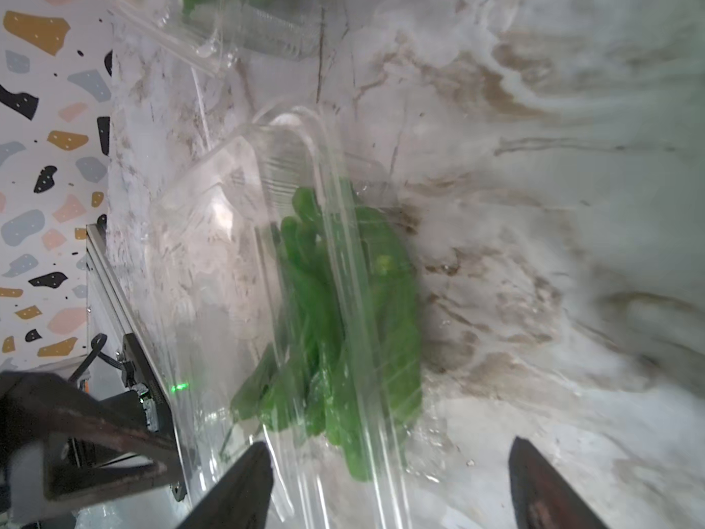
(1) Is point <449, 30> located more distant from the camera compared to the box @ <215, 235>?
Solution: No
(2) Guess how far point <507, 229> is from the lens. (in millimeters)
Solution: 124mm
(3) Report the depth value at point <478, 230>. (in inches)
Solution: 5.2in
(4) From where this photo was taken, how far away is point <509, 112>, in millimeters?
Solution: 119mm
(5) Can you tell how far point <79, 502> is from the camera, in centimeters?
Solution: 17.5cm
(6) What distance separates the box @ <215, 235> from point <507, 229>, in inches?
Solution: 9.3in
